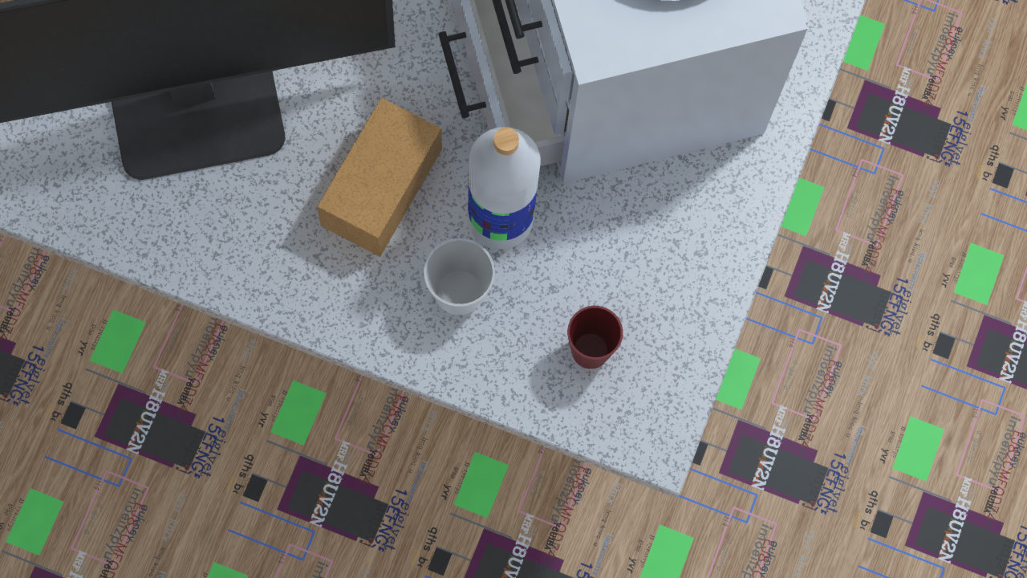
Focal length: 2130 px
Input: Estimate how far from the lens the monitor at (176,68) is. Use m. No need to be exact. Answer in a sentence.
Output: The photo places the monitor at (176,68) at a depth of 2.7 m.
Input: i need the depth for the bottle at (502,187)
Use m. No need to be exact. Answer in a sentence.
Output: The bottle at (502,187) lies at roughly 2.6 m from the camera.
Input: What's nearer the camera in this picture, the spot at (340,17) or the spot at (63,533)? Answer in a sentence.
Output: The nearer to the camera, of the spot at (340,17) and the spot at (63,533), is the spot at (340,17).
Input: How far away does the cup at (459,274) sit from the point where this was shot in m? No need to be exact. Tell me briefly.
Output: The camera depth at the cup at (459,274) is 2.8 m.
Input: quick check: the box at (380,177) or the spot at (791,217) closer to cam? Answer in a sentence.
Output: Of the spot at (791,217) and the box at (380,177), the one nearer the lens is the box at (380,177).
